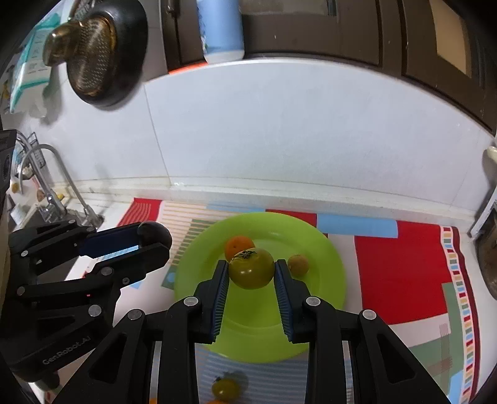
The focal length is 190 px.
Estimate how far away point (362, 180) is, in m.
0.27
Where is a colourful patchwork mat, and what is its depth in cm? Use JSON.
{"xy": [404, 264], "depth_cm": 22.6}
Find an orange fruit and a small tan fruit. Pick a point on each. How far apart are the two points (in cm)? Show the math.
Orange fruit: pixel (238, 245), depth ≈ 24.0 cm
Small tan fruit: pixel (297, 265), depth ≈ 22.6 cm
Gap in the image plane ≈ 7.8 cm
Depth gap = 24.0 − 22.6 = 1.4 cm
Straight-line distance = √(gap in the image plane² + depth gap²) = √(7.8² + 1.4²) = 7.9 cm
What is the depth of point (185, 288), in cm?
22.1
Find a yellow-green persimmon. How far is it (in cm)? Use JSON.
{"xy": [252, 272], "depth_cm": 11.0}
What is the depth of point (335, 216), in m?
0.30
